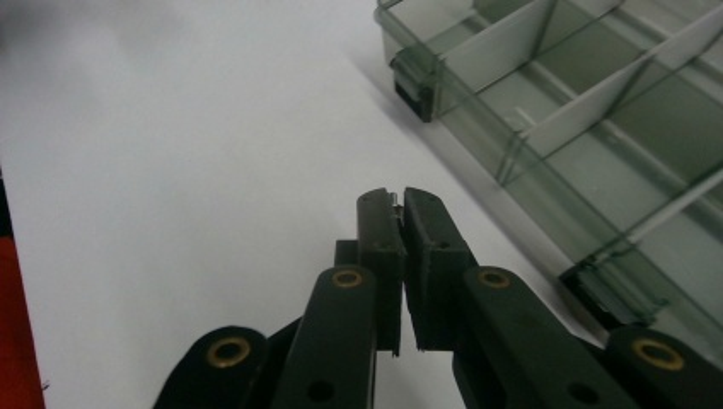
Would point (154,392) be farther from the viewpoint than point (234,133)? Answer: nope
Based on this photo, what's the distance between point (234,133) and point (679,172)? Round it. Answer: 22 cm
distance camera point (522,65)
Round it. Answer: 20 cm
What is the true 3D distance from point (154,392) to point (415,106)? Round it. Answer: 17 cm
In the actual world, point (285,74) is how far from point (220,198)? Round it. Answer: 8 cm
